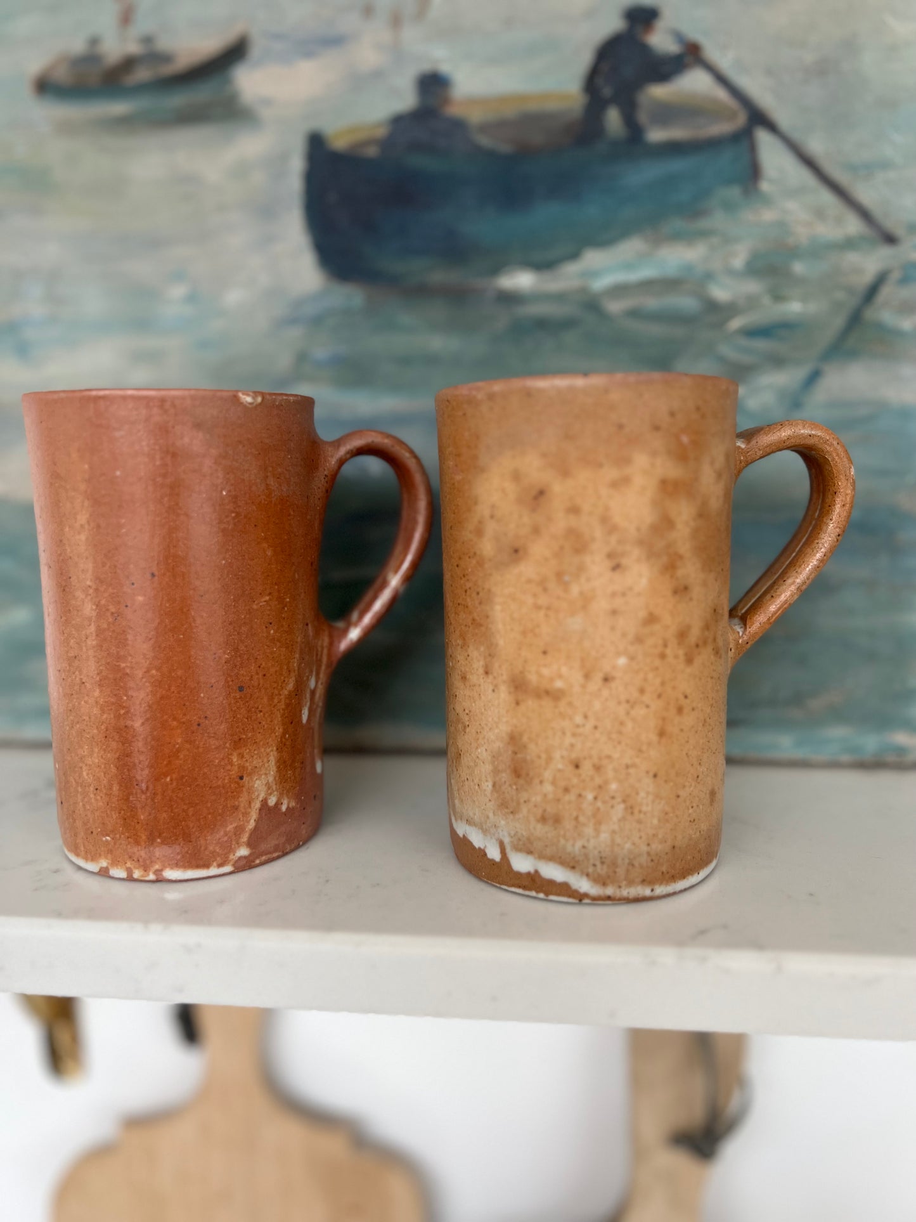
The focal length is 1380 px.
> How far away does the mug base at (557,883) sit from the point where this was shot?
36.3 centimeters
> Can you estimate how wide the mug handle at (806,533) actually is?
3.3 centimeters
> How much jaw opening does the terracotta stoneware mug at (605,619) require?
8.0 centimeters
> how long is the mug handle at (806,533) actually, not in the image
7.1 centimeters
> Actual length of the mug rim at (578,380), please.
7.4 centimeters
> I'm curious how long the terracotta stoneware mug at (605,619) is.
13.7 centimeters
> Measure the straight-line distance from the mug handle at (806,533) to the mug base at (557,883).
12.0 centimeters
